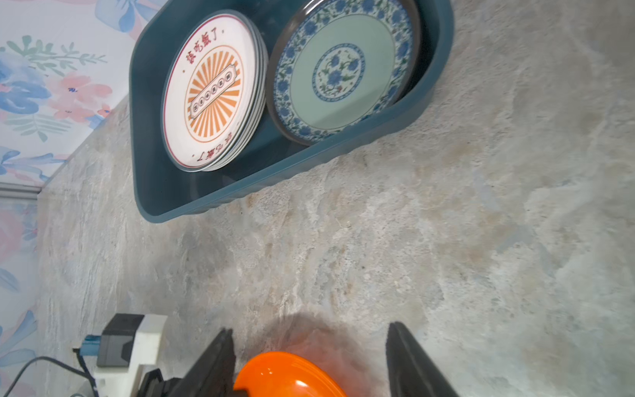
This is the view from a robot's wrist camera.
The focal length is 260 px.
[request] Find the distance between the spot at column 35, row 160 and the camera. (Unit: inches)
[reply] About 24 inches.
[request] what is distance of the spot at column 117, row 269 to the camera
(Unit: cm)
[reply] About 45 centimetres from the camera.
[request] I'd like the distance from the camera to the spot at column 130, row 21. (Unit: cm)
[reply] Looks like 40 centimetres.
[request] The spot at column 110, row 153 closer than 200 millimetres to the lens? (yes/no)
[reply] no
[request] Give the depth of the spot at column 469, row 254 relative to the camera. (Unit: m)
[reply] 0.21 metres.
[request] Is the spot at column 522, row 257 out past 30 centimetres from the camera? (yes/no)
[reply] no
